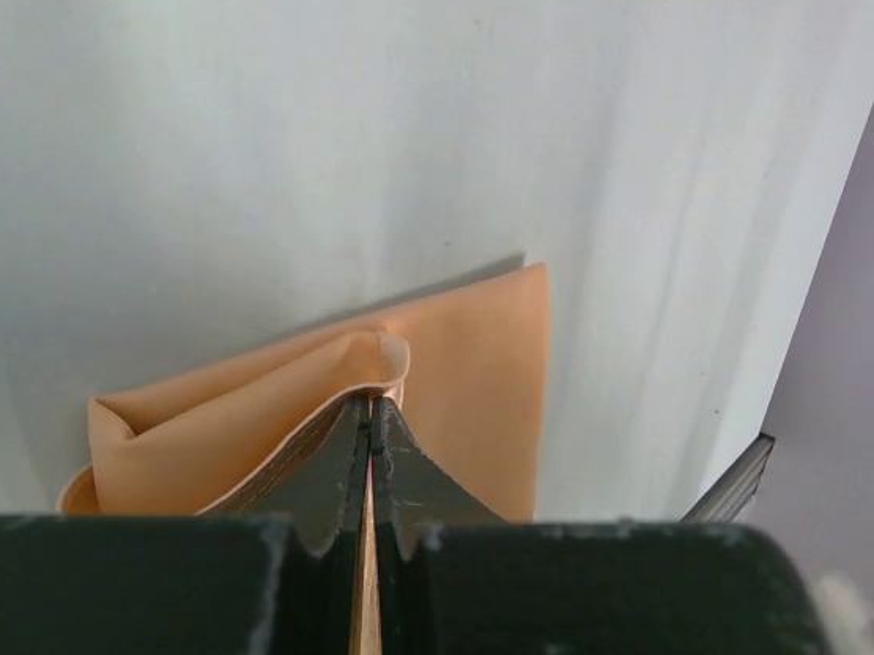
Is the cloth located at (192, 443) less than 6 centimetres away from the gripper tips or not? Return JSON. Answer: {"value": true}
